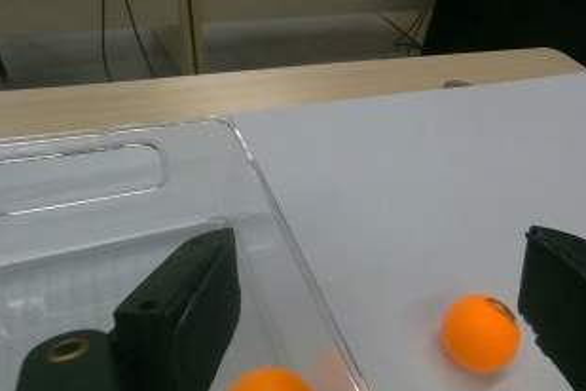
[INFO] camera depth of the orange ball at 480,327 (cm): 21
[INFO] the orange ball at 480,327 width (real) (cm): 4
